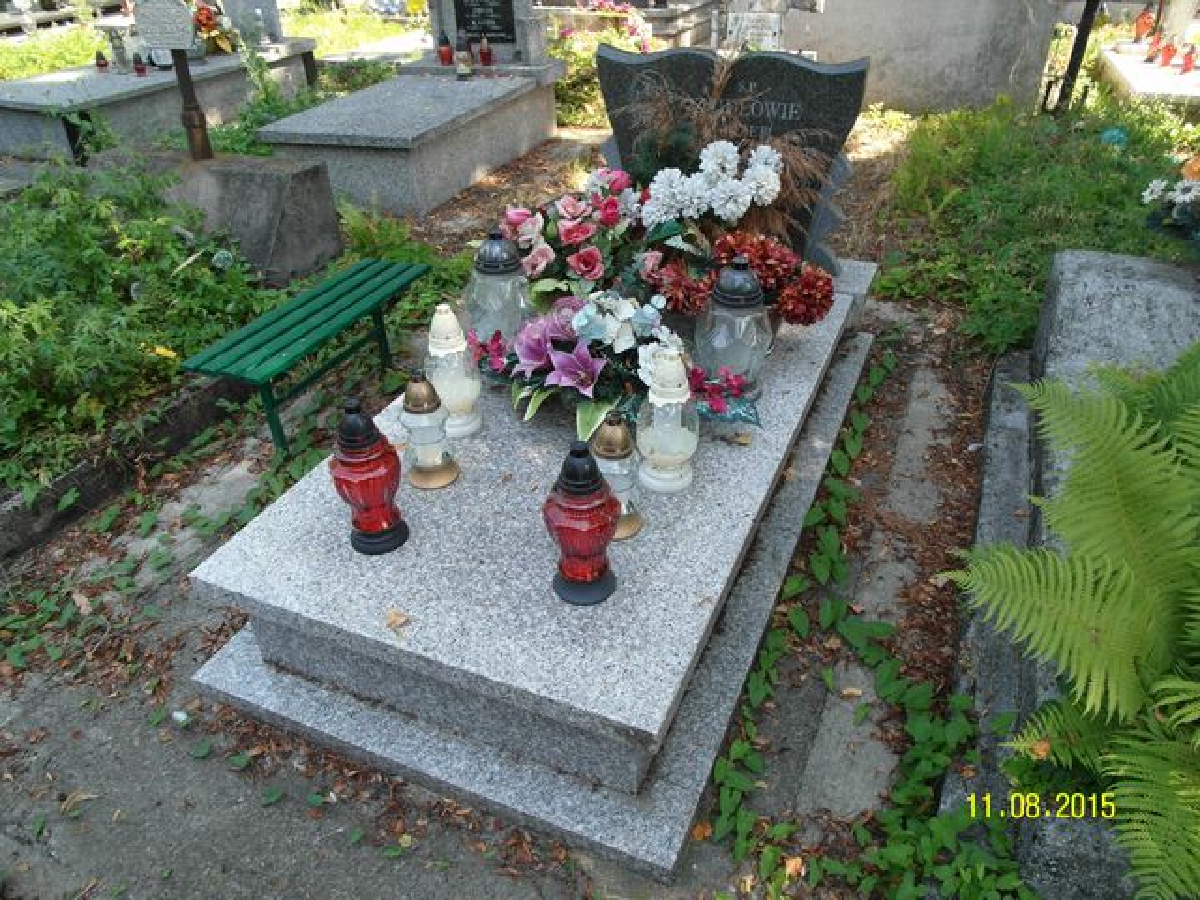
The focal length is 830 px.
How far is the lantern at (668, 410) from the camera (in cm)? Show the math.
Opposite edges: (668, 344), (667, 493)
True span ≈ 29.9 cm
Span in pixels = √((668 − 667)² + (493 − 344)²) = 149 px
Depth = focal length × true span ÷ span in pixels = 830 × 29.9 ÷ 149 = 166.6 cm
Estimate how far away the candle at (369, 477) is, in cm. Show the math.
Opposite edges: (348, 401), (395, 551)
True span ≈ 29.4 cm
Span in pixels = √((395 − 348)² + (551 − 401)²) = 157 px
Depth = focal length × true span ÷ span in pixels = 830 × 29.4 ÷ 157 = 155.4 cm
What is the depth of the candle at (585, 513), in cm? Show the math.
Opposite edges: (580, 441), (580, 606)
True span ≈ 28.0 cm
Span in pixels = 606 − 441 = 165 px
Depth = focal length × true span ÷ span in pixels = 830 × 28.0 ÷ 165 = 140.8 cm
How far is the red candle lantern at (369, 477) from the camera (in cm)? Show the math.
Opposite edges: (347, 402), (393, 551)
True span ≈ 29.4 cm
Span in pixels = √((393 − 347)² + (551 − 402)²) = 156 px
Depth = focal length × true span ÷ span in pixels = 830 × 29.4 ÷ 156 = 156.4 cm
